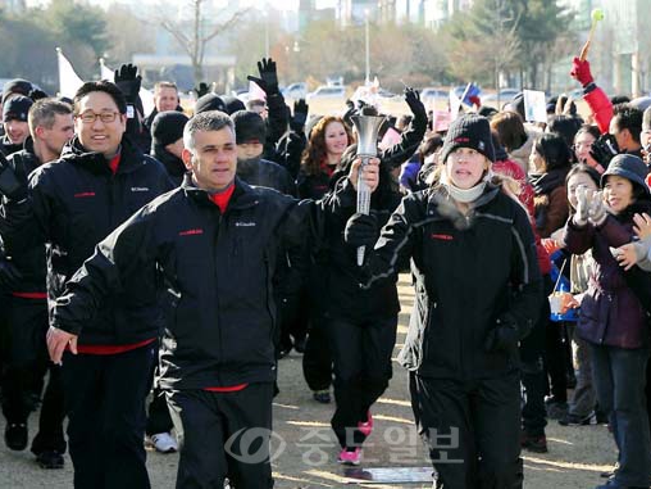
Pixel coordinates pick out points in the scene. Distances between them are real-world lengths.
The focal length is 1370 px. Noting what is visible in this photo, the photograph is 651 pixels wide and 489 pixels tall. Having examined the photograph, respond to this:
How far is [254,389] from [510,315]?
1226 mm

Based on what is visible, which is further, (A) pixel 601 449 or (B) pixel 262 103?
(B) pixel 262 103

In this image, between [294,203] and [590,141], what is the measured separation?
169 inches

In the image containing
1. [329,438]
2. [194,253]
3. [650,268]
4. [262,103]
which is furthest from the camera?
[262,103]

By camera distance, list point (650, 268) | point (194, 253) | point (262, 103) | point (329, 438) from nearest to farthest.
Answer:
point (194, 253), point (650, 268), point (329, 438), point (262, 103)

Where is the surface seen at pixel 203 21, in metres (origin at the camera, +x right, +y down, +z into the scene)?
(-4.71, -8.58, 52.68)

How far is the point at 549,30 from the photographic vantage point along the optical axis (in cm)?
7157

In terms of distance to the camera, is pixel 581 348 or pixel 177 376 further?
pixel 581 348

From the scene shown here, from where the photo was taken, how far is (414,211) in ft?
21.2

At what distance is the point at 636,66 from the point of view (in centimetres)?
7629

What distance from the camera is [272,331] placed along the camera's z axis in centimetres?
622

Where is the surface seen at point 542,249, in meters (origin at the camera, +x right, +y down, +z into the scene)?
(1.40, 0.03, 8.76)

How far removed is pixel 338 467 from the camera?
8.39 meters

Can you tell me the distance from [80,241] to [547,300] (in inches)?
133

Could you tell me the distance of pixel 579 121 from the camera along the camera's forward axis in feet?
40.3

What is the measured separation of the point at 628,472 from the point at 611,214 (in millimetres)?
1437

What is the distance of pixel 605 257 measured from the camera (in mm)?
7698

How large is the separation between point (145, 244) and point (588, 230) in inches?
109

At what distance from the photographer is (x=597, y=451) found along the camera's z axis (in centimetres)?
883

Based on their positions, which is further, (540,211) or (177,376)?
(540,211)

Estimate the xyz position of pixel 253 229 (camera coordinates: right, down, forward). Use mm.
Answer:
(-322, -68, 6088)

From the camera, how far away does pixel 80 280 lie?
20.2 feet

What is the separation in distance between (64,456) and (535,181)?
3655mm
